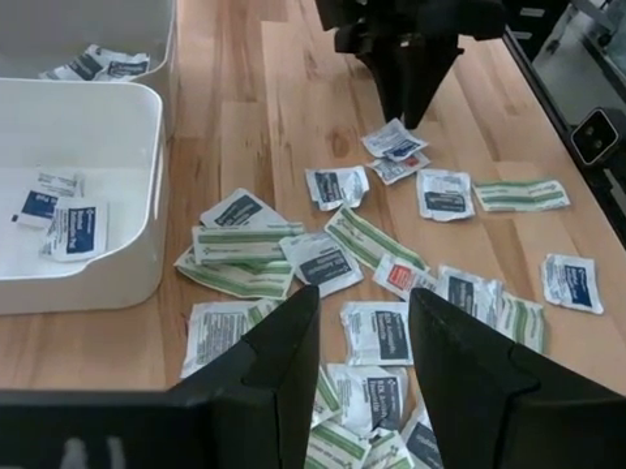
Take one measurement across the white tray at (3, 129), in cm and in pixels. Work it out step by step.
Actual size ≈ 15.1 cm
Opposite edges: (41, 81), (41, 312)
Size in pixels = 312 − 81 = 231 px
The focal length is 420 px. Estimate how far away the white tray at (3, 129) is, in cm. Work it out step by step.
Distance = focal length × actual size / size in pixels = 420 × 15.1 / 231 = 27.5 cm
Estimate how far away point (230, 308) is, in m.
0.290
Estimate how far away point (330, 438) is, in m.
0.255
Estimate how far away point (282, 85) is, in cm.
43.5
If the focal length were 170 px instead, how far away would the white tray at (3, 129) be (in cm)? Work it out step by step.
Distance = focal length × actual size / size in pixels = 170 × 15.1 / 231 = 11.1 cm
